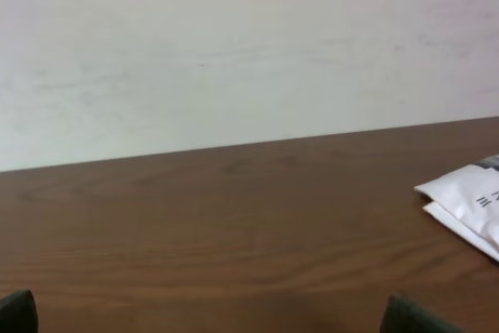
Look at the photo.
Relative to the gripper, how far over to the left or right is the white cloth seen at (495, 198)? 27.7 centimeters right.
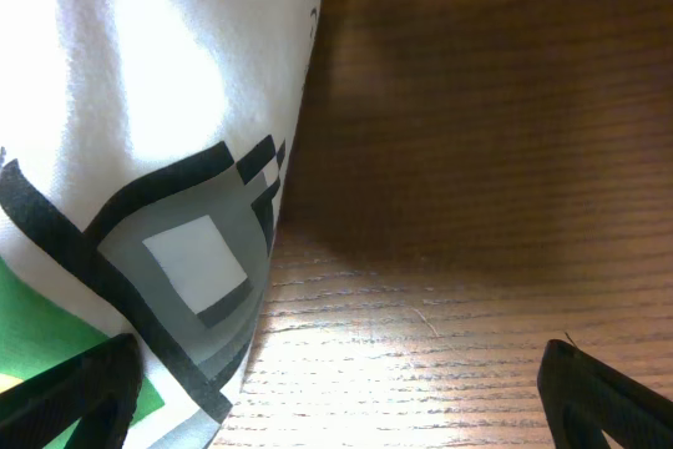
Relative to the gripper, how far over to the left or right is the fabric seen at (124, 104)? 4.0 centimeters left.
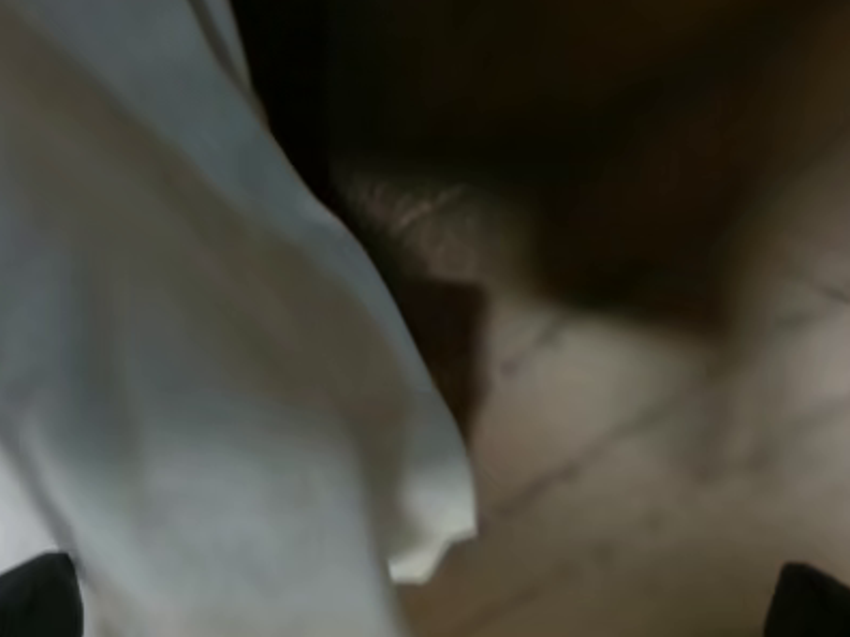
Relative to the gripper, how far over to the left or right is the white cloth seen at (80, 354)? 5.7 centimeters left.
